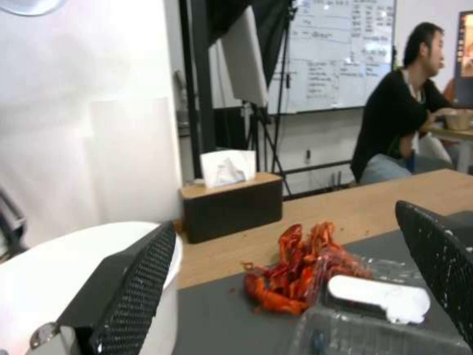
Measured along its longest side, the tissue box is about 22.7 centimetres.
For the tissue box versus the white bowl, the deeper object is the tissue box.
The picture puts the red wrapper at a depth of 41.0 centimetres.
